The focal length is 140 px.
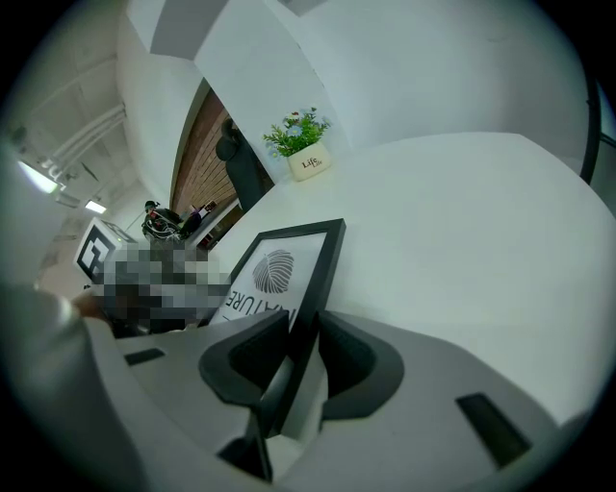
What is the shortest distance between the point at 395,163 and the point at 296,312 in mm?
299

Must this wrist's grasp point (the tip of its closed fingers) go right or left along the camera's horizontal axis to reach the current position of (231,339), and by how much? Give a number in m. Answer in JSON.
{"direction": "left", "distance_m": 0.030}

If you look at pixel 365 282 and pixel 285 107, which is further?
pixel 285 107

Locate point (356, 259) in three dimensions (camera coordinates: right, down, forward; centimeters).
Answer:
(4.8, 1.8, 13.7)

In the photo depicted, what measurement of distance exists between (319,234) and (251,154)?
647mm

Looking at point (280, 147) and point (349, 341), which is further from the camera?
point (280, 147)

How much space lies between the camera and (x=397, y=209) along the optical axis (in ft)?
0.507

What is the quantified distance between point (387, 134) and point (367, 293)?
1.490 ft

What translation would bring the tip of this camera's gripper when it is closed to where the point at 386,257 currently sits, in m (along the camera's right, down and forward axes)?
(0.079, -0.039, 0.017)

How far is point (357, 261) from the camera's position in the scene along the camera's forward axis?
0.444 feet

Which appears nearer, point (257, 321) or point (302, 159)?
point (257, 321)

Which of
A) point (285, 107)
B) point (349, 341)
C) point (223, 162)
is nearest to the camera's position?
point (349, 341)

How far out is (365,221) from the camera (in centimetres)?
16.8

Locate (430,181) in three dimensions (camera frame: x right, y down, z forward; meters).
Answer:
(0.172, -0.084, 0.159)

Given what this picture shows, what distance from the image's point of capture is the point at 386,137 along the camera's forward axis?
340 millimetres

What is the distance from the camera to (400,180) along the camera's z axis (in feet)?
0.630

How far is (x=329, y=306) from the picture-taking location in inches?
4.78

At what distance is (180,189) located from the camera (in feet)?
6.404

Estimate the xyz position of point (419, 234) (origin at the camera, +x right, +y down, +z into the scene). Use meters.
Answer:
(0.108, -0.006, 0.120)

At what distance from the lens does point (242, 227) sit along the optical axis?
1.219 ft

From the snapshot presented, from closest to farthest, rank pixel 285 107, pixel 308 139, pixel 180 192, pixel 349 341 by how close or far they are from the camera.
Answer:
pixel 349 341
pixel 308 139
pixel 285 107
pixel 180 192

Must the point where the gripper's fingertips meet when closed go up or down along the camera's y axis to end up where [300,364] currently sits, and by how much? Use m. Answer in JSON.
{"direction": "down", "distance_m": 0.047}

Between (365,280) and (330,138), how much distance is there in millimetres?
426

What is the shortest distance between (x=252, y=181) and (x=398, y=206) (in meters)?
0.725

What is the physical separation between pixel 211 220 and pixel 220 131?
69.0 centimetres

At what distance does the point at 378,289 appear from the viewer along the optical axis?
0.107m

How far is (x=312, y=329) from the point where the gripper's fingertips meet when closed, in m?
0.021
